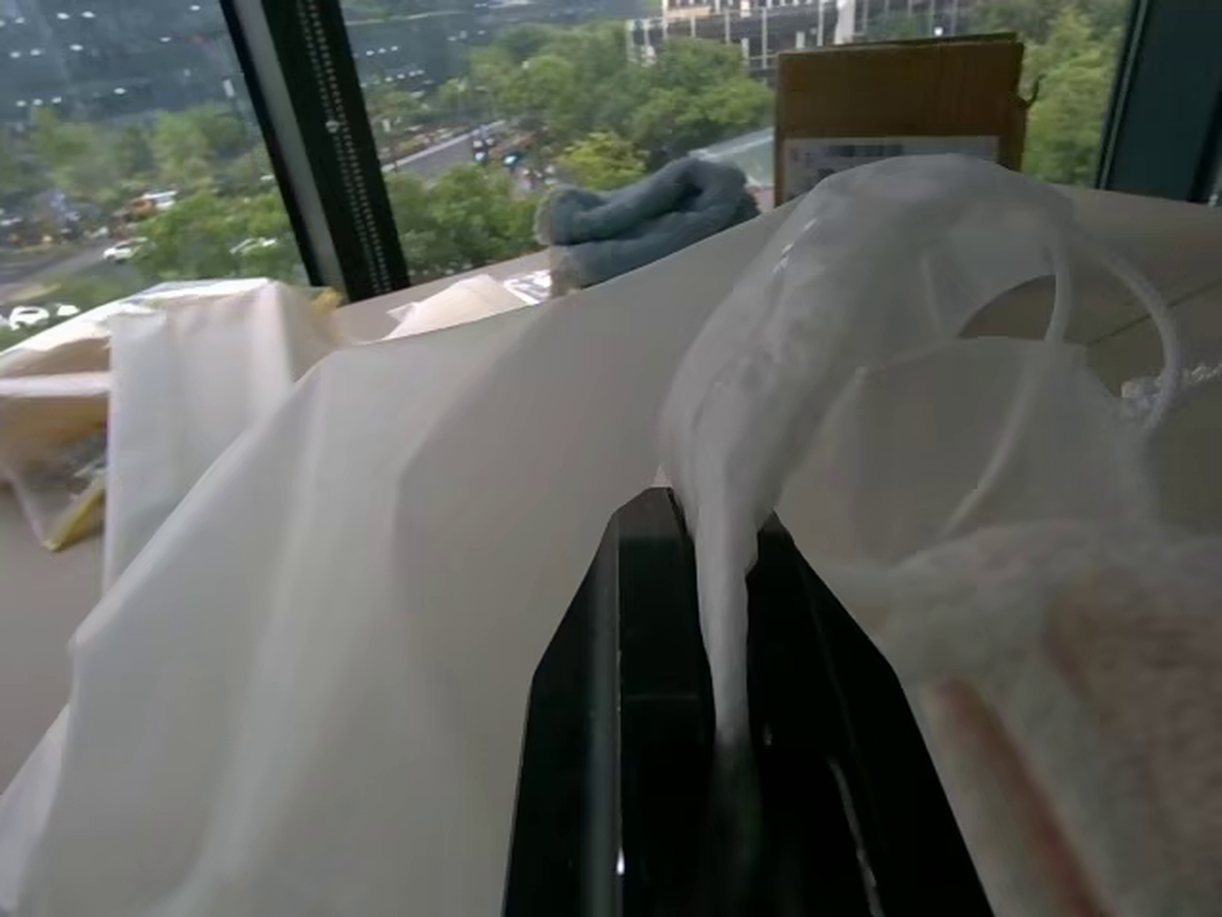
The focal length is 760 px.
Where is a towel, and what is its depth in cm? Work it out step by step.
Pixel: (608, 234)
Edges: (548, 244), (743, 189)
Apparent size = sqrt((743 - 548)^2 + (244 - 189)^2) = 203 px
Actual size: about 11.3 cm
Depth = focal length * actual size / apparent size = 760 * 11.3 / 203 = 42.3 cm
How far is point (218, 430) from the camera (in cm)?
32.6
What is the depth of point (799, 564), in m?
0.068
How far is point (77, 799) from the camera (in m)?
0.112
